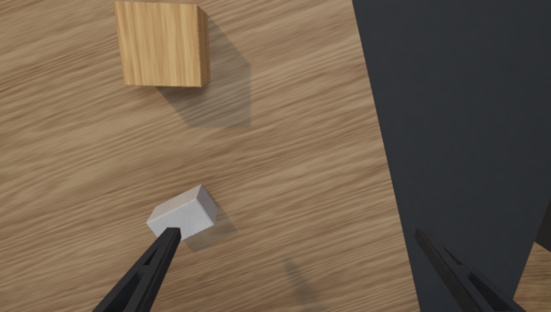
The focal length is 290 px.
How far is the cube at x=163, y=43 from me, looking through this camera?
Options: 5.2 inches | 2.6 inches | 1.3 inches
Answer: 5.2 inches
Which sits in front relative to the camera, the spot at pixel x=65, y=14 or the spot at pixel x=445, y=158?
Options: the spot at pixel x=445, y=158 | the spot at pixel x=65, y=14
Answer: the spot at pixel x=65, y=14
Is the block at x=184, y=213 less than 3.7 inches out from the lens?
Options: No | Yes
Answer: No
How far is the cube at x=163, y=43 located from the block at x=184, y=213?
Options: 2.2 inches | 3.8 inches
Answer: 3.8 inches
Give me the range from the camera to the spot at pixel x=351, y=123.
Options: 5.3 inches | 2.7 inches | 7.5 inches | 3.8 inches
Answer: 7.5 inches
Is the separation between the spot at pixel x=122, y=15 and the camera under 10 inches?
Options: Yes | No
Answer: Yes
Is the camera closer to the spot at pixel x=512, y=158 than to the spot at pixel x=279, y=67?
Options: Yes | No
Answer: No
